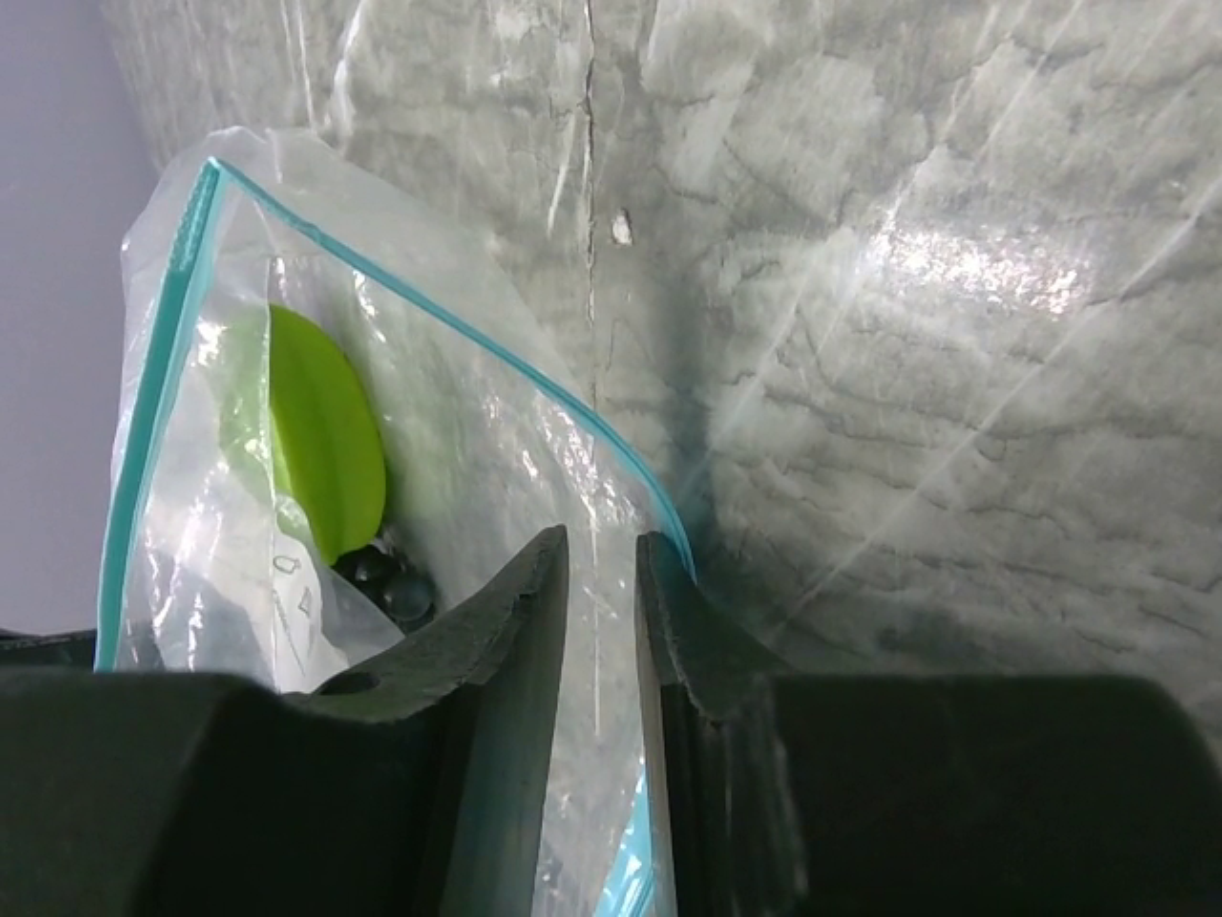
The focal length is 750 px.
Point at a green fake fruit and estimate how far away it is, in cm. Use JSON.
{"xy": [329, 463], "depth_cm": 26.4}
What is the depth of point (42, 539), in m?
0.59
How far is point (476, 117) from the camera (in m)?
0.15
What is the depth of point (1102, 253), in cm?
7.0
